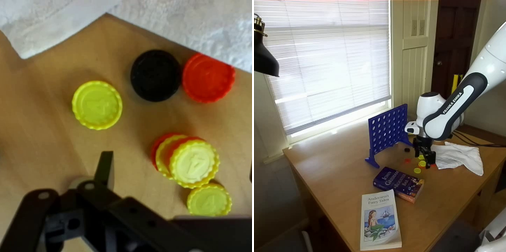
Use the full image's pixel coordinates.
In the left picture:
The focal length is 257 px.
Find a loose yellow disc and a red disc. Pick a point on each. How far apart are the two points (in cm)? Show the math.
Loose yellow disc: pixel (209, 201), depth ≈ 18.6 cm
Red disc: pixel (208, 78), depth ≈ 15.7 cm
Offset in the image plane ≈ 8.4 cm
Depth offset = 18.6 − 15.7 = 2.9 cm
Straight-line distance = √(offset in the image plane² + depth offset²) = √(8.4² + 2.9²) = 8.9 cm
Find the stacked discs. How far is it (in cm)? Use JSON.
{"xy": [194, 164], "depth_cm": 15.9}
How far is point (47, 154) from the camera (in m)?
0.18
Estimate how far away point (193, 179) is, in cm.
16.2
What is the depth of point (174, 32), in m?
0.15
